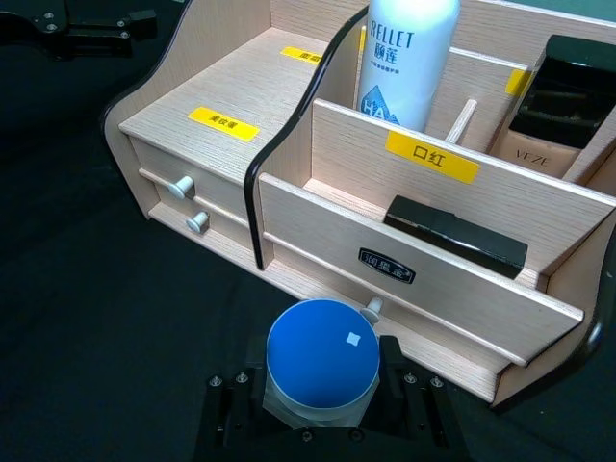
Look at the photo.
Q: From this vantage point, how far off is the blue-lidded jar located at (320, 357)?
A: The blue-lidded jar located at (320, 357) is at a depth of 157 mm.
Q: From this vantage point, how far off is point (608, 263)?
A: Point (608, 263) is at a depth of 155 mm.
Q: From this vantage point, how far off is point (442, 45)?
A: Point (442, 45) is at a depth of 184 mm.
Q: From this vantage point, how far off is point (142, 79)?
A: Point (142, 79) is at a depth of 248 mm.
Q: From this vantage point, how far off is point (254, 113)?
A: Point (254, 113) is at a depth of 250 mm.
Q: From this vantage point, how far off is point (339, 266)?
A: Point (339, 266) is at a depth of 216 mm.
